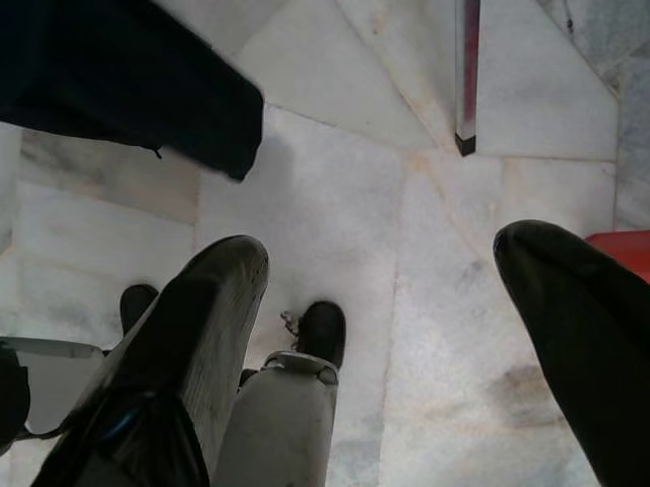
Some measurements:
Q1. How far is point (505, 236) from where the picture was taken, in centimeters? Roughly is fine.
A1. Approximately 10 cm.

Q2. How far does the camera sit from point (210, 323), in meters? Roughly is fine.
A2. Approximately 0.07 m.

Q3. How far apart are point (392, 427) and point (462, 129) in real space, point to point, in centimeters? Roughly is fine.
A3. Approximately 45 cm.

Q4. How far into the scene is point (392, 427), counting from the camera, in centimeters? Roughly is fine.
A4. Approximately 62 cm.

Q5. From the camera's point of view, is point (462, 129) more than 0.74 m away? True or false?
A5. False.

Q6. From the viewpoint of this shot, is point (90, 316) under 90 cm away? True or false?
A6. True.

